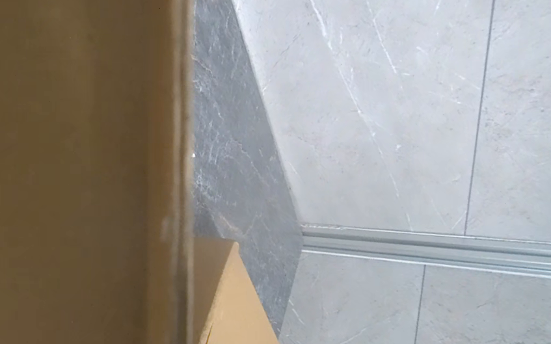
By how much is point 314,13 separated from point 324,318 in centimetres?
43.6

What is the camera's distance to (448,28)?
0.518 meters

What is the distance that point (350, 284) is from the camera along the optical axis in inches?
30.18

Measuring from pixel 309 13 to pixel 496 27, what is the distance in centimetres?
17.2

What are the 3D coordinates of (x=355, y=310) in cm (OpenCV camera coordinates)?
(12.1, 21.1, 73.8)

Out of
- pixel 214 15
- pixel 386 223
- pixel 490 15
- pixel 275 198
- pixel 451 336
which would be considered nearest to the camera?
pixel 214 15

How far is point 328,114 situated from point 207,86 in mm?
228

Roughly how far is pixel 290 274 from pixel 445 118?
0.287 metres

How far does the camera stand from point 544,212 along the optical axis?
683mm

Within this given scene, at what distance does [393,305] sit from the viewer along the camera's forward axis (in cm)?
73.2

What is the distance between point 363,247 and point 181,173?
0.748m

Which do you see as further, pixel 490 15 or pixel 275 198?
pixel 275 198

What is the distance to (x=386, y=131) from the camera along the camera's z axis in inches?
24.73

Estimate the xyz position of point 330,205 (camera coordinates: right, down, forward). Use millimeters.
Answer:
(81, 56, 765)

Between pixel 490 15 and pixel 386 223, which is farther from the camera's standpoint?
pixel 386 223

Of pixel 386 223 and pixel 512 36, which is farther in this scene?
pixel 386 223

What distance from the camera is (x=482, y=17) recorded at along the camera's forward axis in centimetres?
50.6

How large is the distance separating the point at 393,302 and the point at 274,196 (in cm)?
26.7

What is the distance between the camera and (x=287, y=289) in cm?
70.1

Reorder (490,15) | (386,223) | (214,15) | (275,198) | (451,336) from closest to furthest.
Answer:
(214,15), (490,15), (275,198), (451,336), (386,223)

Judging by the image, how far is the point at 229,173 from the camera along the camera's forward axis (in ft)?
1.593

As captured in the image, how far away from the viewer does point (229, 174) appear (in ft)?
1.594

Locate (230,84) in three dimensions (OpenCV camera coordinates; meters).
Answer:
(-0.052, -0.085, 0.483)
